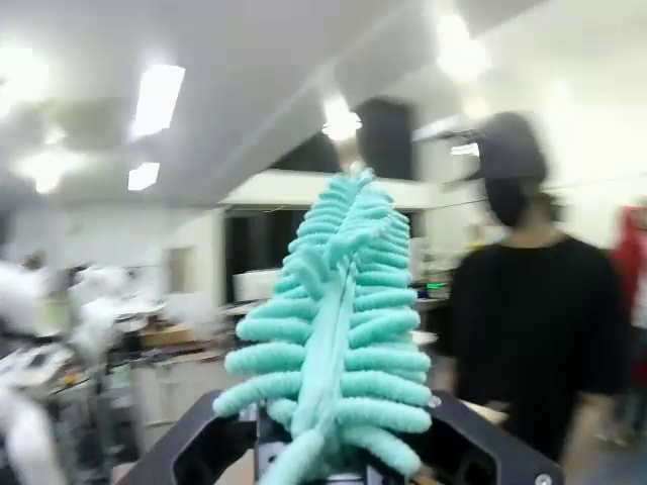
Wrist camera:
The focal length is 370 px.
**What's the z-distance of the surface at x=512, y=129 from the camera (feet)?**
2.2

**From where this photo was taken, how far away is the surface at x=212, y=263 (feet)?**
21.0

**How far is the surface at x=418, y=205 from where the picture was taken (feet)?**
23.1

**Need depth of the surface at x=195, y=111 from the camera. Give it in feet.**
7.7

**Q: distance between the surface at x=195, y=111 and the surface at x=392, y=59 (feet)?**
4.6

**Which has the lower depth value, the surface at x=557, y=103 or the surface at x=92, y=33?**
surface at x=92, y=33

**What depth would a depth sensor at the camera report for the surface at x=392, y=59 (feet)?**
5.8

**The surface at x=512, y=129 from the surface at x=557, y=103, distance (feet)?**
16.6

